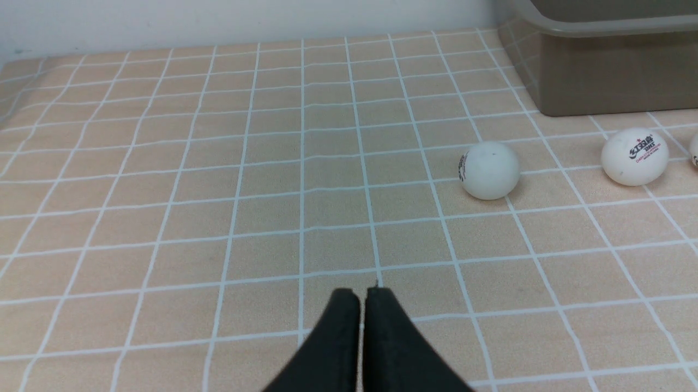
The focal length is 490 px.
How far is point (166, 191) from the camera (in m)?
0.372
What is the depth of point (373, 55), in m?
0.515
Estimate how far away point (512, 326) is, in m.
0.269
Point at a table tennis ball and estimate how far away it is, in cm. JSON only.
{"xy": [488, 165], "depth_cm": 32.0}
